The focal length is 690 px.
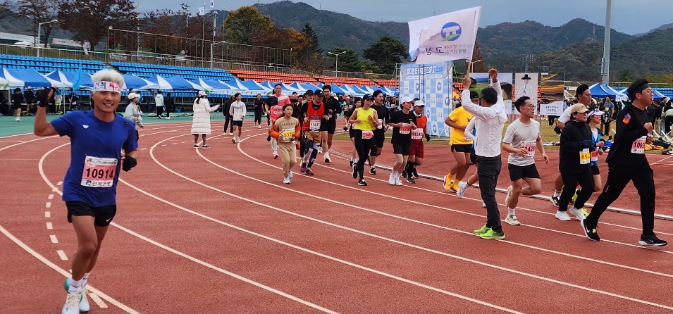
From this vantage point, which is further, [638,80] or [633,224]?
[633,224]

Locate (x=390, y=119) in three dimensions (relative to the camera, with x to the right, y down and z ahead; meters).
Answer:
(1.21, -0.85, 15.56)

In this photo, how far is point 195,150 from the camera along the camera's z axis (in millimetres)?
21785

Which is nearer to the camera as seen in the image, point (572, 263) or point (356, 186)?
point (572, 263)

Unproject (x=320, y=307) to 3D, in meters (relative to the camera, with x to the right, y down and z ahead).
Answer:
(-0.14, 1.33, 6.15)

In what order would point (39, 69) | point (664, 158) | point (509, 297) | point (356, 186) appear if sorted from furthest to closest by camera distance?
point (39, 69) > point (664, 158) > point (356, 186) > point (509, 297)

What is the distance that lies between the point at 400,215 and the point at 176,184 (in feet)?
16.7

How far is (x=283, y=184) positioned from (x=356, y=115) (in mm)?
2265

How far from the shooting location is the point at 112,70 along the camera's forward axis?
5313 mm

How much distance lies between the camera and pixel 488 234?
31.0 ft

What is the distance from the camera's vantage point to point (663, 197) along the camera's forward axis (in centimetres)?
1377

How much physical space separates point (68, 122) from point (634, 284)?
18.9ft

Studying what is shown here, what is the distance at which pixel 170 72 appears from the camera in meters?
53.8

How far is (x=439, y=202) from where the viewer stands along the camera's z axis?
12880mm

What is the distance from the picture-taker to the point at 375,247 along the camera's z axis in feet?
28.7

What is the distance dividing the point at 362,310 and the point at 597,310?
213 cm

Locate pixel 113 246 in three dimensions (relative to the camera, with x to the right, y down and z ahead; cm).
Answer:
(-269, 107, 827)

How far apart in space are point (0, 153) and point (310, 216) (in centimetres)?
1141

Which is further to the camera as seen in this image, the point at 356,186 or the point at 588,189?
the point at 356,186

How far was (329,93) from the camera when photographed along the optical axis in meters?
18.0

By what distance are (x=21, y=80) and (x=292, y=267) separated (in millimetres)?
30681

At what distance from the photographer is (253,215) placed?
10.8 metres

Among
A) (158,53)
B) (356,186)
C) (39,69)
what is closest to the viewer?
(356,186)
